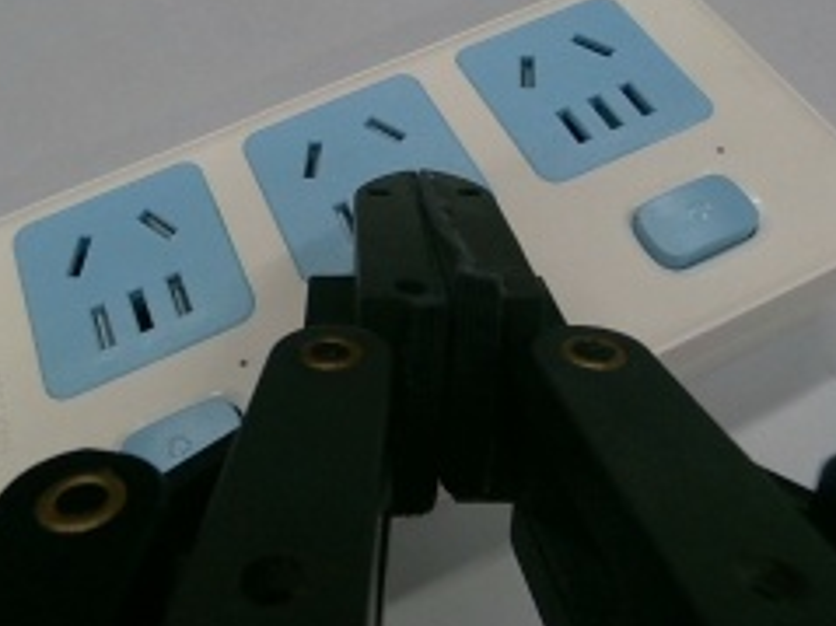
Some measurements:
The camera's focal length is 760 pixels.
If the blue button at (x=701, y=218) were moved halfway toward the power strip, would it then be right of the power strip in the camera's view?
yes
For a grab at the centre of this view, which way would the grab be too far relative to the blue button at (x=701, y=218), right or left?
left
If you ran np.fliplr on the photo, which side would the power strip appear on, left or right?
right
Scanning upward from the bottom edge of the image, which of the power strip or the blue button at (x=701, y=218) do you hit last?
the blue button
